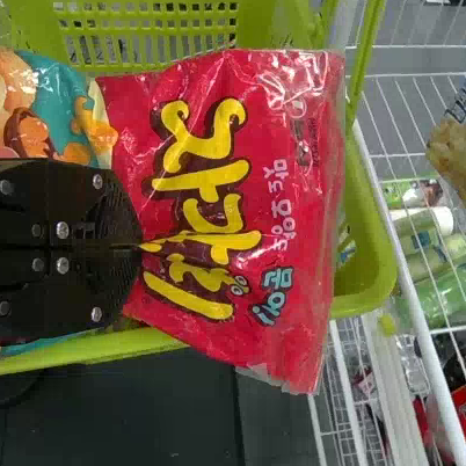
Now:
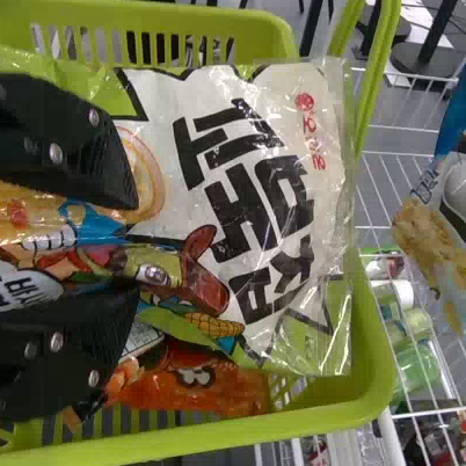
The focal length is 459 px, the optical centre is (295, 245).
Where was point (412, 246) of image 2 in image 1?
[447, 168]
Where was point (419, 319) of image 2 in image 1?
[458, 244]
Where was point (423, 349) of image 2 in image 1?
[463, 273]
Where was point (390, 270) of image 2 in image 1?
[427, 198]
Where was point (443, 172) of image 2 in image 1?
out of view
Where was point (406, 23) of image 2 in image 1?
out of view
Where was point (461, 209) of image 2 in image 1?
out of view
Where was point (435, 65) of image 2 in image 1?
out of view
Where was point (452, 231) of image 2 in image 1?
out of view
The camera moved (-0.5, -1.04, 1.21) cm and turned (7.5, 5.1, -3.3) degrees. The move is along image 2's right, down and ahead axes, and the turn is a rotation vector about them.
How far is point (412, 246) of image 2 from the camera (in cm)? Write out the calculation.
Same point in image 1: (447, 168)
Lens distortion: small
With the camera's turn undone = (447, 168) rotated by (-7.5, -5.1, 3.3) degrees = (404, 237)
Shift in y = 237 − 246 = -9 px, too small to triangulate
Estimated depth ≈ 47.1 cm
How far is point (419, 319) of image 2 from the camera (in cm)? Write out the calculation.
Same point in image 1: (458, 244)
Lens distortion: small
With the camera's turn undone = (458, 244) rotated by (-7.5, -5.1, 3.3) degrees = (413, 312)
Shift in y = 312 − 319 = -7 px, too small to triangulate
Estimated depth ≈ 70.8 cm
